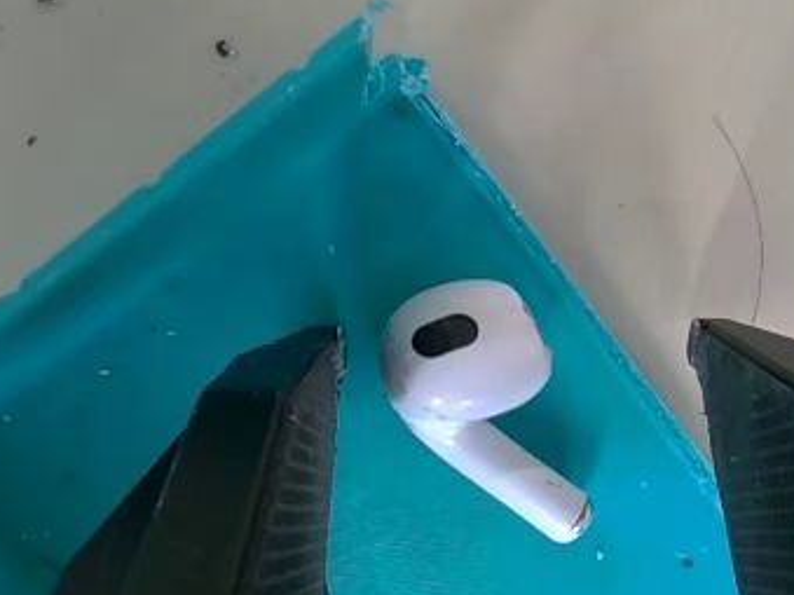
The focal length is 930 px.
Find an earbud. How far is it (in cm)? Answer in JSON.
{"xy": [464, 347], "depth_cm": 9.5}
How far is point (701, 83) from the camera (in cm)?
11.2
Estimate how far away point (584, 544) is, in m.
0.112
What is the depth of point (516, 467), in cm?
10.1
